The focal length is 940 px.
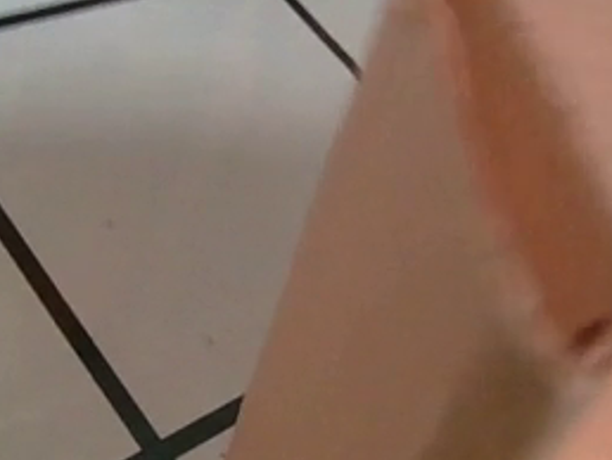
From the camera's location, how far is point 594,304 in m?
0.043

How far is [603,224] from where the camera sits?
0.045 meters

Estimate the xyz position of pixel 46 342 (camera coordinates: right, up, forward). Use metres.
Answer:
(-0.044, -0.019, 0.156)

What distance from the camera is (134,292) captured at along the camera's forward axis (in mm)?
168

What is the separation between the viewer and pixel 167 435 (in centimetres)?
15.3

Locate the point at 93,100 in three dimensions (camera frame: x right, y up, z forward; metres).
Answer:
(-0.044, 0.027, 0.194)

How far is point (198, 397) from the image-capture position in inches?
6.30

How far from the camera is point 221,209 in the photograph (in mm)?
188

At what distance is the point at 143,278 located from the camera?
171 mm

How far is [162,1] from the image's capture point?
0.222m

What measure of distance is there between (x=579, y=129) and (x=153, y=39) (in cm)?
17.5

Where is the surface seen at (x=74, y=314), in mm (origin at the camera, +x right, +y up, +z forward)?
(-41, -15, 162)

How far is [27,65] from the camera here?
0.637 ft
